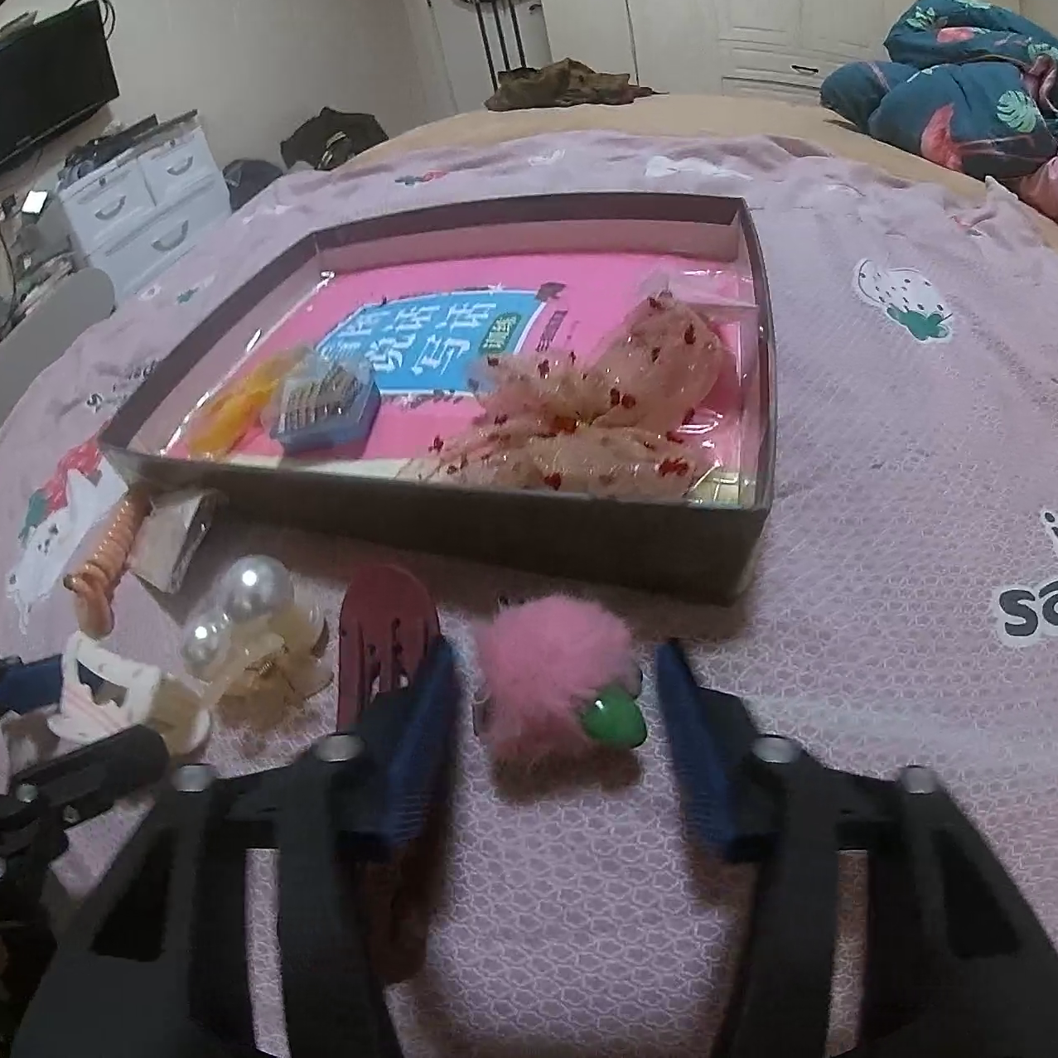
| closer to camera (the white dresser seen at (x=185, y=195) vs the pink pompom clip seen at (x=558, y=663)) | pink pompom clip |
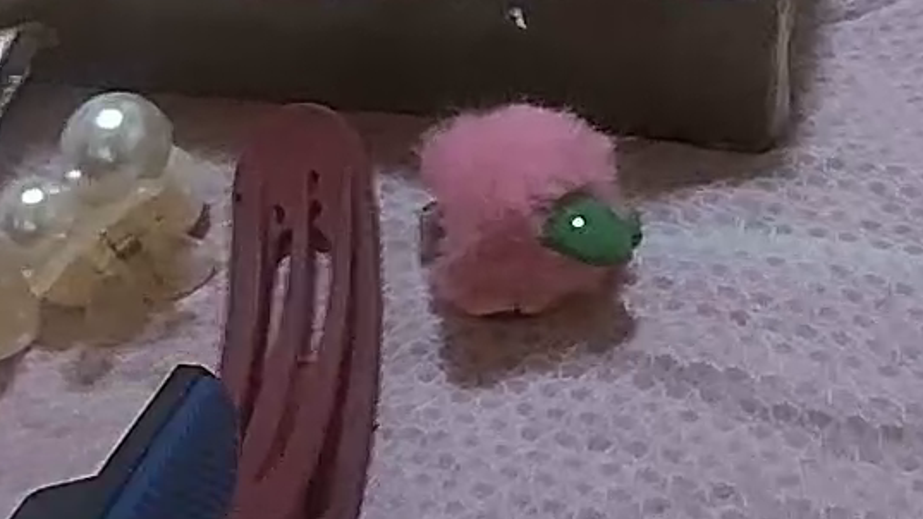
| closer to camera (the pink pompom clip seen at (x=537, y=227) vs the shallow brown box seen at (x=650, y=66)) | pink pompom clip |
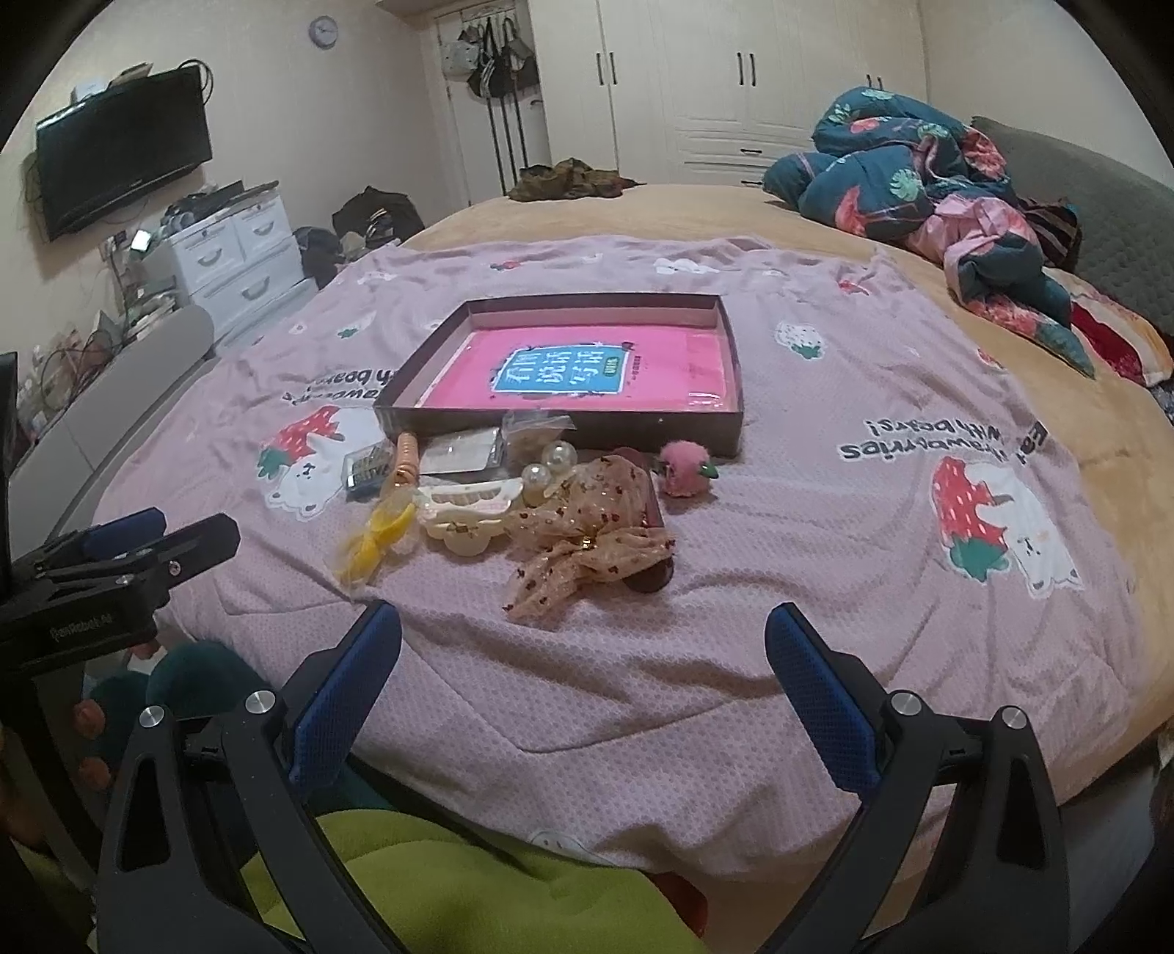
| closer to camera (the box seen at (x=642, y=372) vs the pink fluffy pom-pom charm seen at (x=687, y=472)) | pink fluffy pom-pom charm |
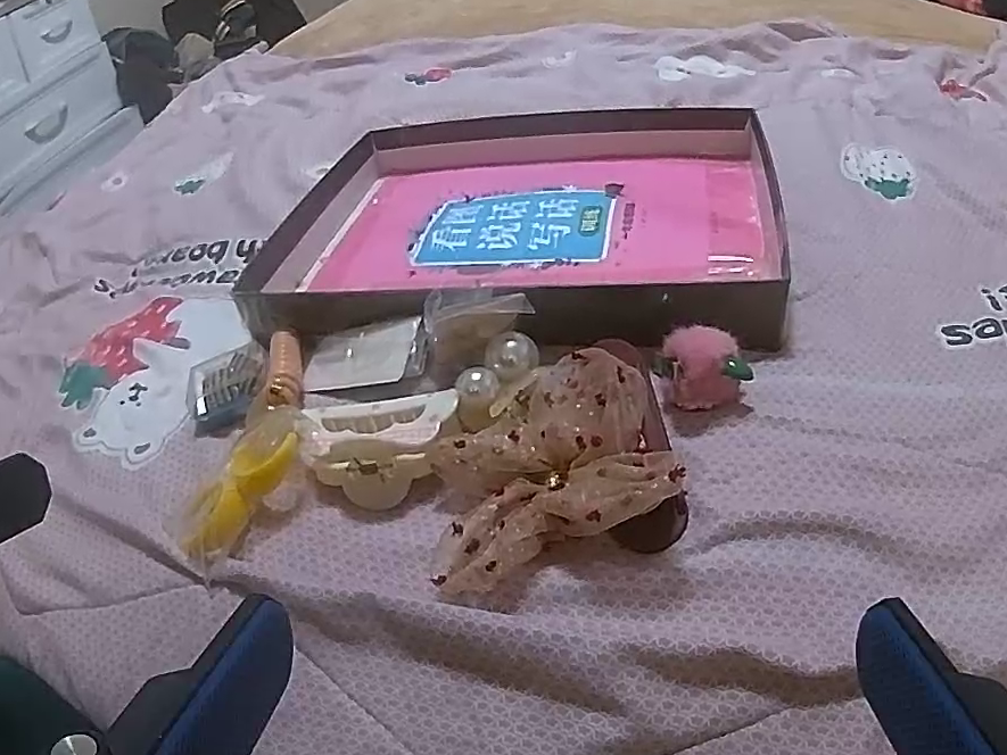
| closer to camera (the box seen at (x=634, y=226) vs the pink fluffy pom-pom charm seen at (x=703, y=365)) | pink fluffy pom-pom charm |
